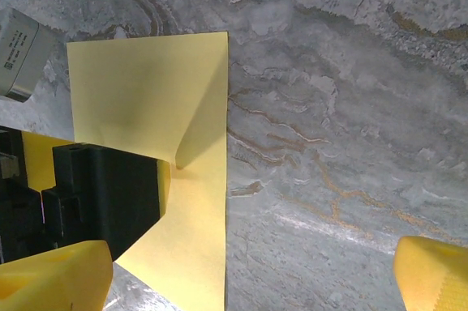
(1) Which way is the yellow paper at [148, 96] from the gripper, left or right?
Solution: left
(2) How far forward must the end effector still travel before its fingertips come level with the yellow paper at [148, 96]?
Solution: 144 mm
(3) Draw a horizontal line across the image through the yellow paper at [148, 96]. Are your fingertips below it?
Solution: yes
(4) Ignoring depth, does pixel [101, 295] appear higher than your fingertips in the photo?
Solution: no
